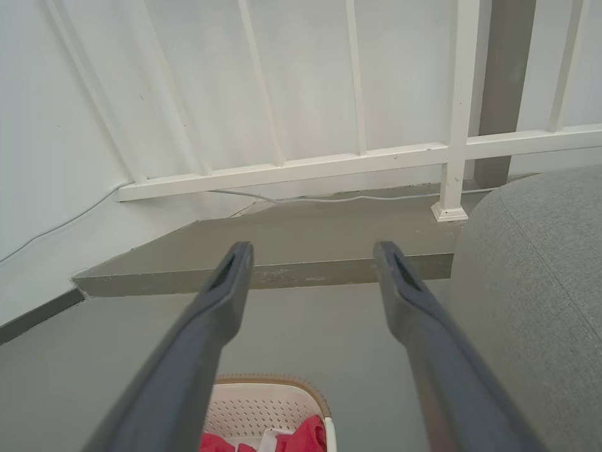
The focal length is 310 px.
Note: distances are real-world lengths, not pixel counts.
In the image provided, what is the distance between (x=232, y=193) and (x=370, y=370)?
2.181ft

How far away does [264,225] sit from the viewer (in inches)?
34.45

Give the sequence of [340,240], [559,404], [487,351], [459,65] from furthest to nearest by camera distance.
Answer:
[340,240] > [459,65] > [487,351] > [559,404]

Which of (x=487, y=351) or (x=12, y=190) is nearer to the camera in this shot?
(x=487, y=351)

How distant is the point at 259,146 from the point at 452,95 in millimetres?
566

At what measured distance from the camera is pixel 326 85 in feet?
2.774

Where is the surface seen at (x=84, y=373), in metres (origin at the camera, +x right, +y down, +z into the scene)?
(-0.460, 0.316, 0.642)

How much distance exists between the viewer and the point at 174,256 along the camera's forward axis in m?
0.825

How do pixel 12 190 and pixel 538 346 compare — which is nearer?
pixel 538 346

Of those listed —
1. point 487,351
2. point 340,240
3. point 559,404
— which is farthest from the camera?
point 340,240

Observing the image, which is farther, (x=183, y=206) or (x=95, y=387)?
(x=183, y=206)

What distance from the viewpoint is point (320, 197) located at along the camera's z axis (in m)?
0.959

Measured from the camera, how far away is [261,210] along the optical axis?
956 mm

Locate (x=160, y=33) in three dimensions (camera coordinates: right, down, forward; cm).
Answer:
(-28.3, -38.7, 60.6)

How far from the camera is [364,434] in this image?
0.446 metres

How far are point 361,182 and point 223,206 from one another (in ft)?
1.493

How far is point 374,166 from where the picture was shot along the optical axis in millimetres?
684

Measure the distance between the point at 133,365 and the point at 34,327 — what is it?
394 millimetres

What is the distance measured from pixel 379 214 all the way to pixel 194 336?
2.521 ft

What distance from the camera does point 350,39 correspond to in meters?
0.565

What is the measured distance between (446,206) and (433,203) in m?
0.081

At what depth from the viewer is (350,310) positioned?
0.648 metres

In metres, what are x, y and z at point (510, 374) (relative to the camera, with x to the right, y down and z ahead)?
(0.187, 0.133, 0.267)
